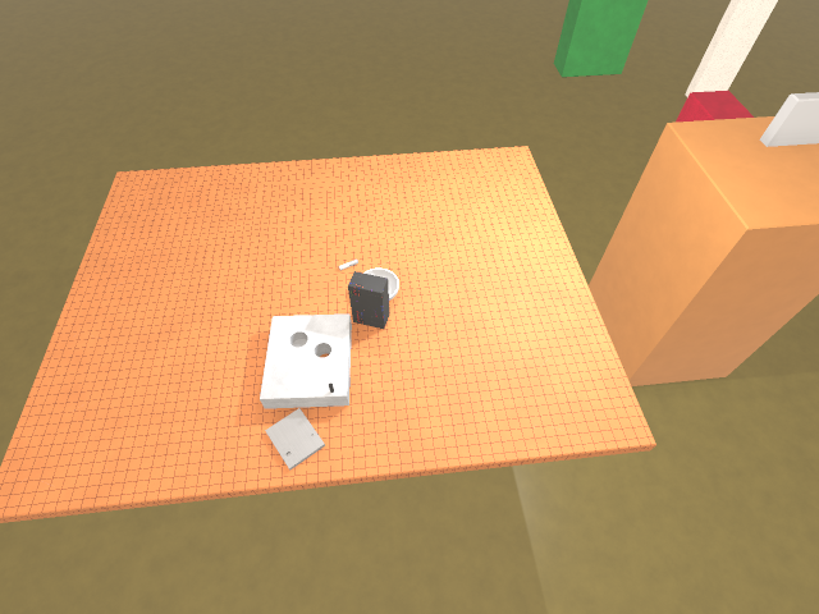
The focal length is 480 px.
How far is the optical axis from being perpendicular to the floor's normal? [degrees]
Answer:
About 53°
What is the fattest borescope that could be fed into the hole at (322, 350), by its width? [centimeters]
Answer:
About 3.2cm
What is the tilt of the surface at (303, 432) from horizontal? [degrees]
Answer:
About 0°
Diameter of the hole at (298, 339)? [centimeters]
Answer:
About 3.4cm
